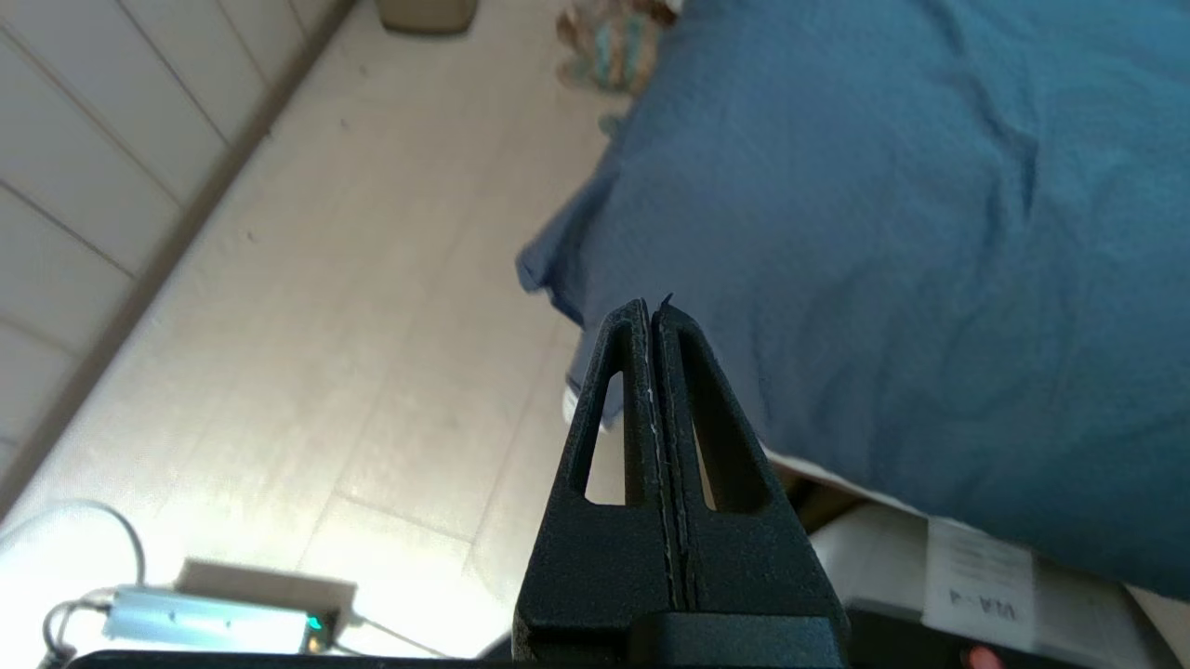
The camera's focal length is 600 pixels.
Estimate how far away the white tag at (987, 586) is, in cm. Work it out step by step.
True size ~ 10.6 cm
Opposite edges: (926, 571), (1034, 598)
Size in pixels = sqrt((1034 - 926)**2 + (598 - 571)**2) = 111 px
Depth = focal length * true size / size in pixels = 600 * 10.6 / 111 = 57.3 cm
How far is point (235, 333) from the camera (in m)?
0.950
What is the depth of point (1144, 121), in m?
0.346
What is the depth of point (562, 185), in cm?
105.5
